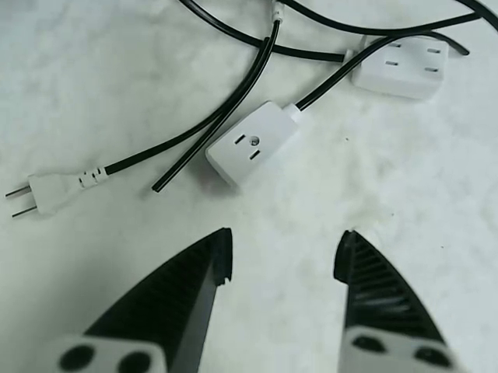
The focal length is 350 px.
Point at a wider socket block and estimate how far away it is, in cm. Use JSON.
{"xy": [405, 65], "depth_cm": 19.7}
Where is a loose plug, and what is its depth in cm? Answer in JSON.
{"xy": [50, 193], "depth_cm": 19.3}
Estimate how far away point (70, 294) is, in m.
0.189
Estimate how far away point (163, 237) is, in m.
0.196
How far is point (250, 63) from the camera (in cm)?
21.7
